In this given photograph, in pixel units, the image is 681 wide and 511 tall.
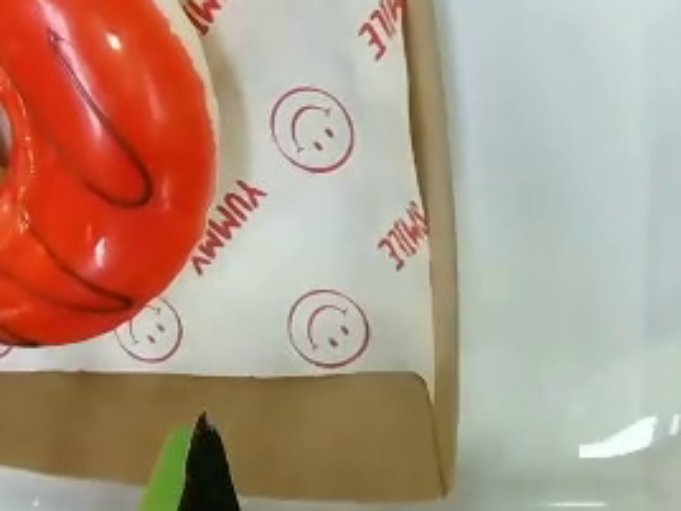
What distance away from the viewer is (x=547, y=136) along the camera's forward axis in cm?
17.0

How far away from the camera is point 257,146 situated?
18.1 cm

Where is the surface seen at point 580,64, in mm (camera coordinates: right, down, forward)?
(44, -35, 163)

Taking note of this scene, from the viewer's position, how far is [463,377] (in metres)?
0.192

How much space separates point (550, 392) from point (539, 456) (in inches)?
0.64

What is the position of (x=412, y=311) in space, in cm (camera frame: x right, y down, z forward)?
(1.5, 1.2, 18.8)

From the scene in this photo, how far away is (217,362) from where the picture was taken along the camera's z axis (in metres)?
0.204

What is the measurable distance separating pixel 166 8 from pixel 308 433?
9.2 cm

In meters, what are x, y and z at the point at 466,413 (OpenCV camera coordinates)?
(0.027, 0.034, 0.196)

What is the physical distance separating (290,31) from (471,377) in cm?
8.1

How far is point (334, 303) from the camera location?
0.192 meters

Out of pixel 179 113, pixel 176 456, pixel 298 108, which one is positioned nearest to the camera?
pixel 176 456

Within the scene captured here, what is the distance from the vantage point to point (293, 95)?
0.176 metres

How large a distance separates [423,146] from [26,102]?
7.2 centimetres

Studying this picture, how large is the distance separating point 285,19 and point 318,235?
0.145 ft

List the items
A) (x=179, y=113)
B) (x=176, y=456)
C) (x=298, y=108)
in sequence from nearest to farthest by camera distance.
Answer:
(x=176, y=456) → (x=179, y=113) → (x=298, y=108)

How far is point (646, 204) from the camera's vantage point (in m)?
0.171

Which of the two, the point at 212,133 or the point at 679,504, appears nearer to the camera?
the point at 212,133

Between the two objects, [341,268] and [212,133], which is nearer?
[212,133]

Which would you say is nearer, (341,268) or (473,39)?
(473,39)

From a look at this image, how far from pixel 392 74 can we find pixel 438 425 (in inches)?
2.74

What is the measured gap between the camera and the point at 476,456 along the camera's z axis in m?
0.199

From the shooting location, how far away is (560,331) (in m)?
0.185
